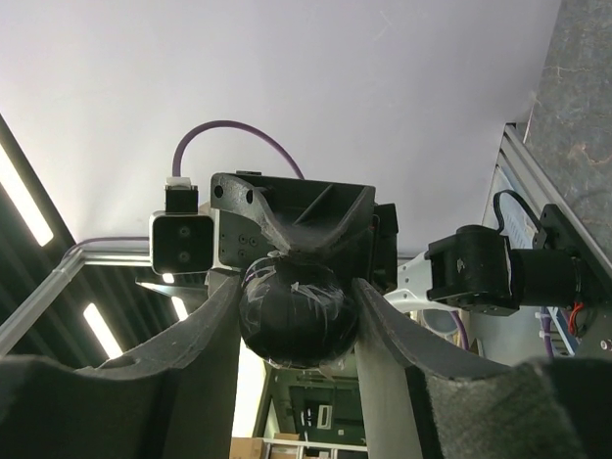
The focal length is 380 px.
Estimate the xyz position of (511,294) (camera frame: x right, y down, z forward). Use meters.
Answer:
(0.207, 0.065, 0.382)

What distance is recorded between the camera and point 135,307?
329.8cm

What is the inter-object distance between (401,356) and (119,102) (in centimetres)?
74.7

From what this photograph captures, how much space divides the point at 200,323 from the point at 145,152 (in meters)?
0.727

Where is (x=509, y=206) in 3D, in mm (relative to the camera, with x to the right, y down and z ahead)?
(318, -37, 594)

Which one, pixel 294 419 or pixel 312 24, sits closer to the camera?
pixel 312 24

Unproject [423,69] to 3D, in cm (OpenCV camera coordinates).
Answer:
(18.2, -24.8, 59.2)

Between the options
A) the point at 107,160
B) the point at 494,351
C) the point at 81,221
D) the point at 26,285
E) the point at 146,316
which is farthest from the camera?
the point at 146,316

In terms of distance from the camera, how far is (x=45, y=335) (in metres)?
2.372

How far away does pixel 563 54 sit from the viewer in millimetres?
449

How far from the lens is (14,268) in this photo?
2.149m

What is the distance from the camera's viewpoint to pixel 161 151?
735 mm

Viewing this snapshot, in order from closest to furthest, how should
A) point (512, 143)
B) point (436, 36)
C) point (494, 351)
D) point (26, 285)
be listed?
point (436, 36)
point (512, 143)
point (494, 351)
point (26, 285)

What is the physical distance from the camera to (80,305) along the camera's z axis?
266.4 centimetres

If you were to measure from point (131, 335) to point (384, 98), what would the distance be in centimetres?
327.8

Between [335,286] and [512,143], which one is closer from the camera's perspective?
[335,286]

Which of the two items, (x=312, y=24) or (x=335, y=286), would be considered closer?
(x=335, y=286)

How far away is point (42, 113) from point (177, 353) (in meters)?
0.832

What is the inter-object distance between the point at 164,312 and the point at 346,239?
12.898 feet

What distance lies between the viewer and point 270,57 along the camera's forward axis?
1.990 ft

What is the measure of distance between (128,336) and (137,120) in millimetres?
2998

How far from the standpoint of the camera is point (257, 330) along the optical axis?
0.116 m

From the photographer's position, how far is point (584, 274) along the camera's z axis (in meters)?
0.381
